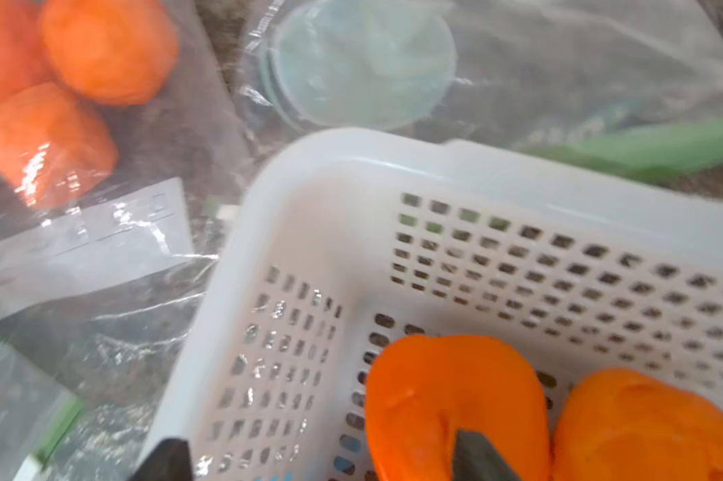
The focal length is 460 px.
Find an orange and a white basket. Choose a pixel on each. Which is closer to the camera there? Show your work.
Orange: pixel (443, 384), depth ≈ 16.1 cm
White basket: pixel (394, 238), depth ≈ 18.6 cm
Comparison: 16.1 < 18.6
Closer: orange
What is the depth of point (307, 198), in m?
0.164
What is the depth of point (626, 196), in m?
0.141
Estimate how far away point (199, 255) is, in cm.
27.0
